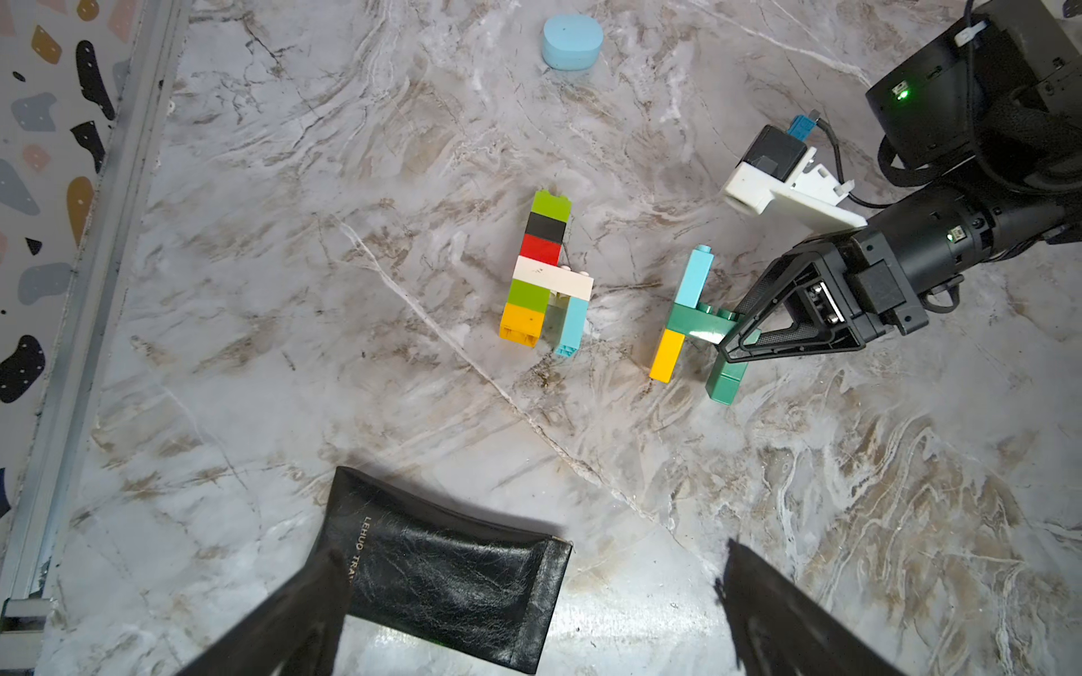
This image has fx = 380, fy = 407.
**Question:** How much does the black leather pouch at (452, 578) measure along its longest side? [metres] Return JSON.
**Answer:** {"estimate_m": 0.173}

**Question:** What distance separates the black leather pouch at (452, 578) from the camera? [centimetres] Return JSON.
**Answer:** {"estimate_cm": 26.6}

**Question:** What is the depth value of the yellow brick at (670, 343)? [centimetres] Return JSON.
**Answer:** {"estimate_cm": 30.0}

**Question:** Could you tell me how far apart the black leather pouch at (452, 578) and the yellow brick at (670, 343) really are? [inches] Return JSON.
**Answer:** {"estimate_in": 9.0}

